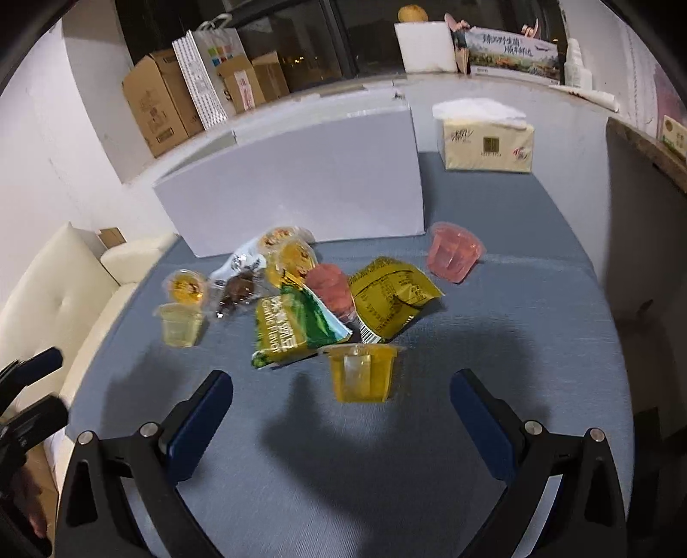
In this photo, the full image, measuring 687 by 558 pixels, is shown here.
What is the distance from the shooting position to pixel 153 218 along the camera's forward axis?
2.399 ft

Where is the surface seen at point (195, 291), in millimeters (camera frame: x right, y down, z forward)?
(-140, -5, 232)

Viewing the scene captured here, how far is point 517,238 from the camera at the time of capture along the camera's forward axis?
0.666 feet

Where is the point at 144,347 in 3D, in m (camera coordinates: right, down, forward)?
(-0.211, 0.056, 0.227)

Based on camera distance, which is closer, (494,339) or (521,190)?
(494,339)

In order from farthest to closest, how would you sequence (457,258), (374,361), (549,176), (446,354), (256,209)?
(549,176), (256,209), (457,258), (446,354), (374,361)

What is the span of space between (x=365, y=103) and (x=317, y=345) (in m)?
0.337

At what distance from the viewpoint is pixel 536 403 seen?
0.114 meters

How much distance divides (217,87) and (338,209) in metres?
0.810

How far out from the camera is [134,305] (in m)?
0.289

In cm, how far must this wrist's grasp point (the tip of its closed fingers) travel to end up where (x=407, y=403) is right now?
4.8

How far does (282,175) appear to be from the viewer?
206 millimetres

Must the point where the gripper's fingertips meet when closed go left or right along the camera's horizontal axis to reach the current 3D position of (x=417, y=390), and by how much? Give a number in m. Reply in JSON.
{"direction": "right", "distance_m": 0.045}

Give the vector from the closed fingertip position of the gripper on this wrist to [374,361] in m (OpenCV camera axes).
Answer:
(0.017, -0.004, 0.001)

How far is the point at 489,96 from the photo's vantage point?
305 millimetres

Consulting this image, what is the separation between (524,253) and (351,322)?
165mm

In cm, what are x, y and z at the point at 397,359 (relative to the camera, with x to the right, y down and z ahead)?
(3.7, 4.0, 16.1)

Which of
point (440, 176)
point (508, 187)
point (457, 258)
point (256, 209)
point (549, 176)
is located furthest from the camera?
point (549, 176)

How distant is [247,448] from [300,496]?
0.047m

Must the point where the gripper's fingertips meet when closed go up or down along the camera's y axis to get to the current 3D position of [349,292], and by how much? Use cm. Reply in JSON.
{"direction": "up", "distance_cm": 3.9}

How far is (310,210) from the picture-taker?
0.232m

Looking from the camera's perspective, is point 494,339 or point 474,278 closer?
point 494,339

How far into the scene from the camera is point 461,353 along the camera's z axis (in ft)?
0.496

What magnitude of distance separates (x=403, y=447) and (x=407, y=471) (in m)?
0.014

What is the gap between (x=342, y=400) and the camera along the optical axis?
0.449ft

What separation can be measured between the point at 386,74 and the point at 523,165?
74.8cm

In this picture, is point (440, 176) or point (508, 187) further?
point (440, 176)
